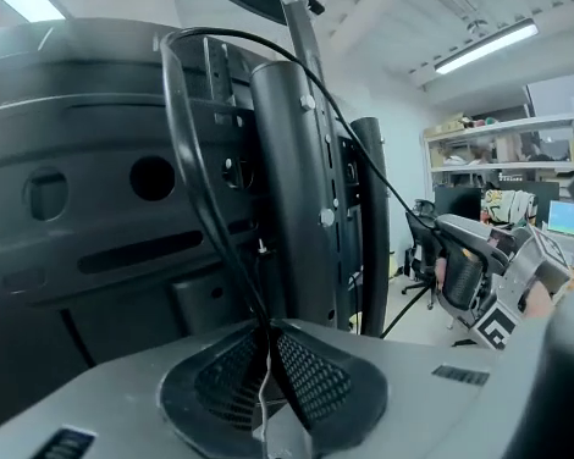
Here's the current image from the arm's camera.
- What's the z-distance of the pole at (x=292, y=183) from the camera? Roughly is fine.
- 14 cm
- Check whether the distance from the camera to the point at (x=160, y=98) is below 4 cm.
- No
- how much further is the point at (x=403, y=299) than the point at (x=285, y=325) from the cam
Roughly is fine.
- 196 cm
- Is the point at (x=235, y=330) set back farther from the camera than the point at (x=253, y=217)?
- No
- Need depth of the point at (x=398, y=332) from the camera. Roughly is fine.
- 158 cm
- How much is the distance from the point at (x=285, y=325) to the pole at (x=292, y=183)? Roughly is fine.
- 10 cm
